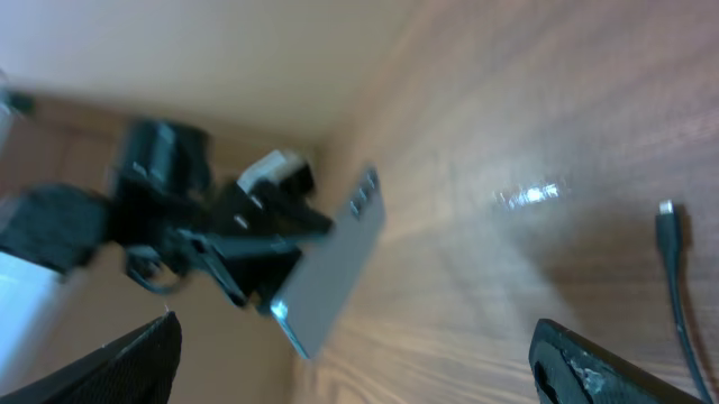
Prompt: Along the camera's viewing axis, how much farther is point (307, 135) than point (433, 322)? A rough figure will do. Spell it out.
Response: sixty-three centimetres

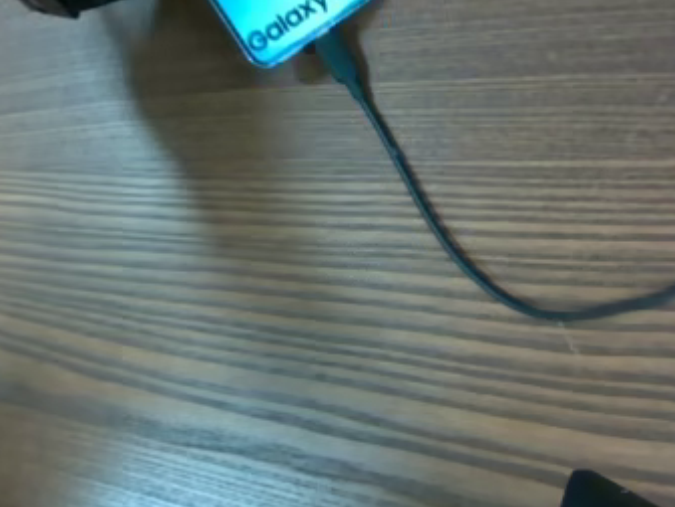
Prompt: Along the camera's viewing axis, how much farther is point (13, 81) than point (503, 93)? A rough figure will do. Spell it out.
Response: twelve centimetres

